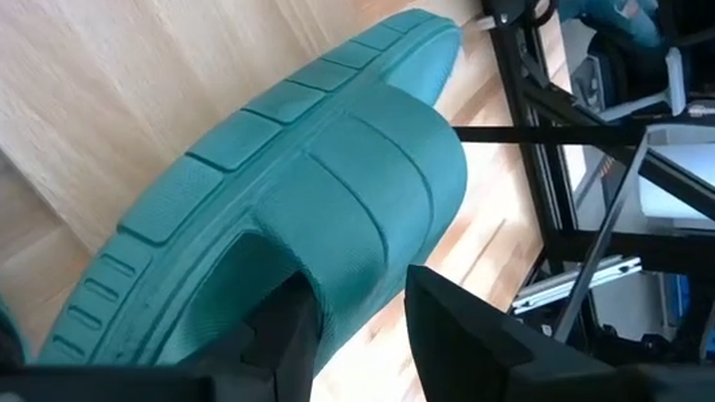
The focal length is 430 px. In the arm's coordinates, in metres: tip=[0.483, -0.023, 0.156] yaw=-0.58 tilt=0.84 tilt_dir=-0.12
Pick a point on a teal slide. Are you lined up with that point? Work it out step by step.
Teal slide: at (299, 194)
Going straight down, the gripper lands at: (365, 284)
Offset right in the picture: about -0.011 m
Offset up in the picture: about 0.023 m
Picture right, in the arm's axes = (cos(yaw), sin(yaw)) = (cos(-0.58), sin(-0.58)) = (0.836, -0.548)
Picture up, in the arm's axes = (-sin(yaw), cos(yaw)) = (0.548, 0.836)
Move = offset right * picture right + offset up * picture up = -0.011 * (0.836, -0.548) + 0.023 * (0.548, 0.836) = (0.003, 0.025) m
Target = tip + move = (0.483, -0.023) + (0.003, 0.025) = (0.486, 0.002) m
Length of the move = sqrt(0.003^2 + 0.025^2) = 0.025 m
Lined up (within 0.02 m)? 0.025 >= 0.02, so no
